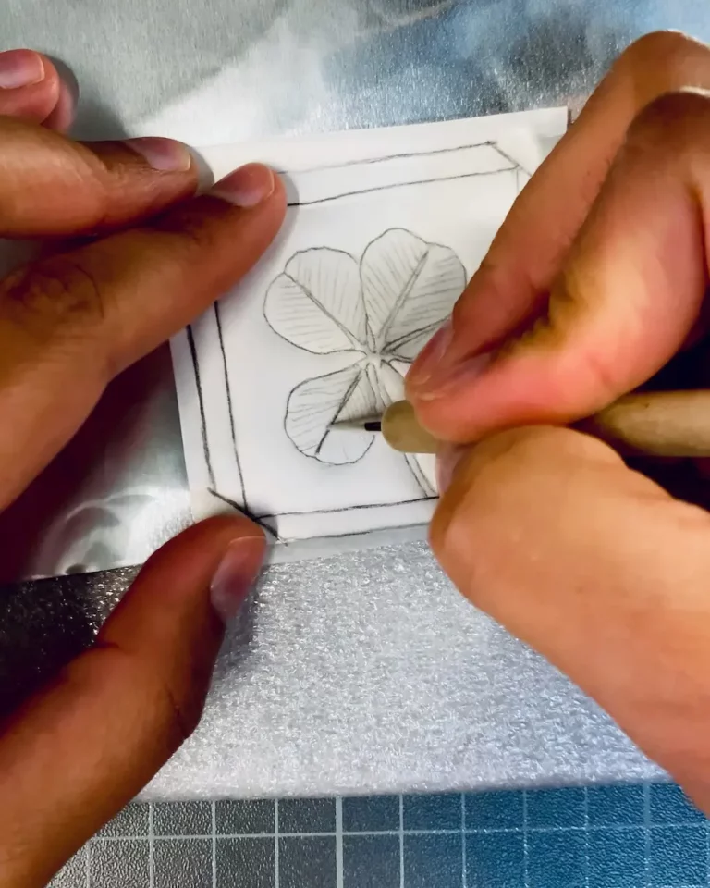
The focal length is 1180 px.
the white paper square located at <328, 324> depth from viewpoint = 18.5 centimetres
